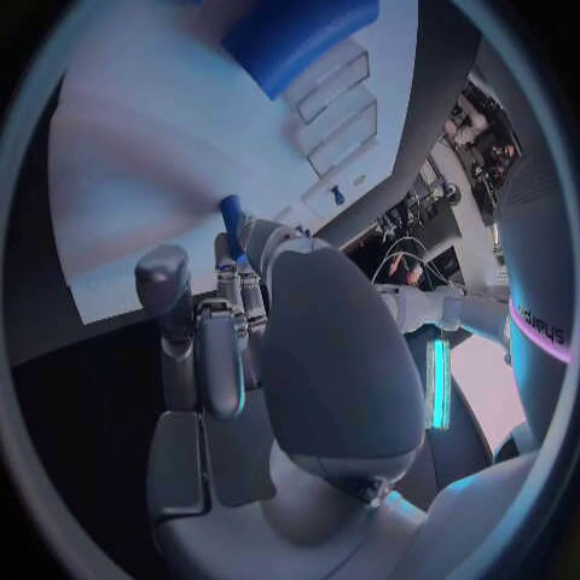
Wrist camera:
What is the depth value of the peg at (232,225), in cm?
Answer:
11.6
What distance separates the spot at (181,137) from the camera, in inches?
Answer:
2.5
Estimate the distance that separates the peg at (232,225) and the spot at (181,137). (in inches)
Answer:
2.4
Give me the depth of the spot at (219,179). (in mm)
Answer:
103
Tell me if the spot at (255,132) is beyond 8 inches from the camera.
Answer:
no
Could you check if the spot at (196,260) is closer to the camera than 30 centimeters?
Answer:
yes
